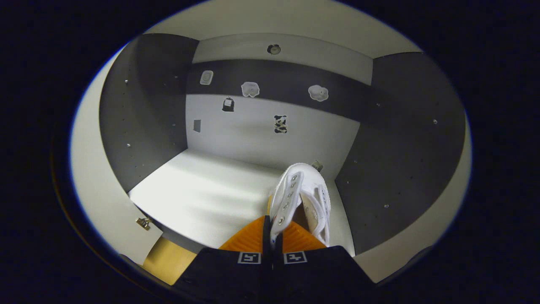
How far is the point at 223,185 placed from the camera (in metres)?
0.283

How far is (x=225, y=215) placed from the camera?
21.0cm

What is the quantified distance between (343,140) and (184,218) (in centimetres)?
41.0

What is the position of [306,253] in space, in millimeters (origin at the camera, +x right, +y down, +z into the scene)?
(22, 70, 62)

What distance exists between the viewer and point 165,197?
0.664ft

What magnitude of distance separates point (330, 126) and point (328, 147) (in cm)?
6.5

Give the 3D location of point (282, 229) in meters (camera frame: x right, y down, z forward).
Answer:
(0.010, 0.072, 0.100)

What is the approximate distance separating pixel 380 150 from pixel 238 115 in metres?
0.340

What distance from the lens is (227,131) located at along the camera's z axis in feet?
1.166

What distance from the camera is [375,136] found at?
21.8 cm

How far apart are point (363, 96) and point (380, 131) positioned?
0.129 m

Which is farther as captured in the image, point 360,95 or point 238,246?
point 360,95

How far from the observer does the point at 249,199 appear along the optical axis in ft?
0.855

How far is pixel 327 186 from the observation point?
0.343m

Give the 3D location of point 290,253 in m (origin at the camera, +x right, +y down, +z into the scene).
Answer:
(0.012, 0.071, 0.064)

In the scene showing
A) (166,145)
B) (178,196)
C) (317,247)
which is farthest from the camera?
(166,145)

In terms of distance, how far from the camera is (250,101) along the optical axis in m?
0.308

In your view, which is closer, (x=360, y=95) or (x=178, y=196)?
(x=178, y=196)

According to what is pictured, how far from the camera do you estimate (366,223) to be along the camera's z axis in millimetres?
164

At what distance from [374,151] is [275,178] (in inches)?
9.81

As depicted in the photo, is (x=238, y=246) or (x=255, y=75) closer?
(x=238, y=246)

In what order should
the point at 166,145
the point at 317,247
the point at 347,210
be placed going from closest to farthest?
1. the point at 317,247
2. the point at 347,210
3. the point at 166,145

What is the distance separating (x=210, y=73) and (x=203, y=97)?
3.21 inches
